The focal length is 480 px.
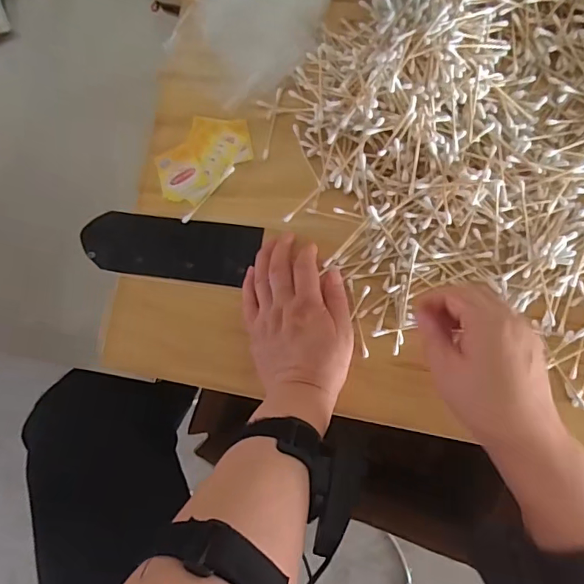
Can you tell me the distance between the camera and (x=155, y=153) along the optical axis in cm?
48.1

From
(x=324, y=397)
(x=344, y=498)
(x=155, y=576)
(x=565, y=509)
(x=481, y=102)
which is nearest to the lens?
(x=155, y=576)

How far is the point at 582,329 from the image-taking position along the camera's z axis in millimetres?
418

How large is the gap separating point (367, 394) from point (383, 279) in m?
0.11

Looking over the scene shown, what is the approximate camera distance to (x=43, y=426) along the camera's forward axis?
1.583 ft

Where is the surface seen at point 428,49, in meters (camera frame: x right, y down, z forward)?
(0.116, -0.208, 0.410)

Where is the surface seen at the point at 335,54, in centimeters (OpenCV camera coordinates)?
(4.0, -22.1, 44.5)

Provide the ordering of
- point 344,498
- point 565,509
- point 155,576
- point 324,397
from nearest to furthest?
1. point 155,576
2. point 565,509
3. point 344,498
4. point 324,397

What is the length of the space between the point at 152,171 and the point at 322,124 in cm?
17.6

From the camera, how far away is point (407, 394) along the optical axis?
41.7 centimetres

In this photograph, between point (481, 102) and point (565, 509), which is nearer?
point (565, 509)

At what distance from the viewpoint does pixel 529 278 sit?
42.0cm

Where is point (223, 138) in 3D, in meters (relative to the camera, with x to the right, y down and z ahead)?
(-0.069, -0.153, 0.477)

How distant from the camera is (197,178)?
472 millimetres

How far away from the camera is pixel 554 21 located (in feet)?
1.44

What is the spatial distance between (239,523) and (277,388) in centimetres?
14.5

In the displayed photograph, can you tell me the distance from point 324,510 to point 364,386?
12.1 centimetres

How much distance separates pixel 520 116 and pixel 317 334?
27.1 cm

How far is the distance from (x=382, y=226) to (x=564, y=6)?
26.6cm

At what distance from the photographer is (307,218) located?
1.510 ft

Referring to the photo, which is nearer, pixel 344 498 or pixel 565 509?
pixel 565 509

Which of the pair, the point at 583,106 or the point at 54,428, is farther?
the point at 54,428

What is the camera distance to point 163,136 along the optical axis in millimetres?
482
